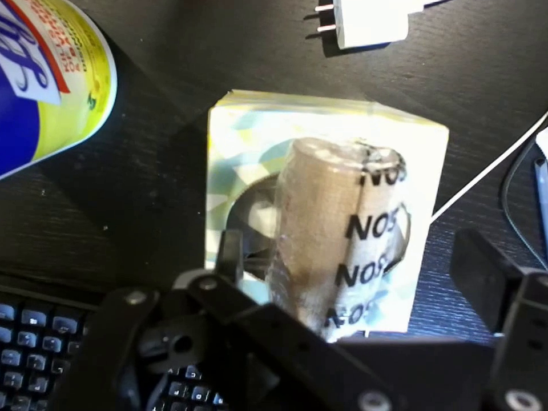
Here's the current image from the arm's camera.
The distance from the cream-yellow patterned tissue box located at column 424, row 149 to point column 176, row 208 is 20.4 centimeters.
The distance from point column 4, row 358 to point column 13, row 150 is 22.5 centimeters.
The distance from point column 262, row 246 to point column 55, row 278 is 23.3 centimeters.
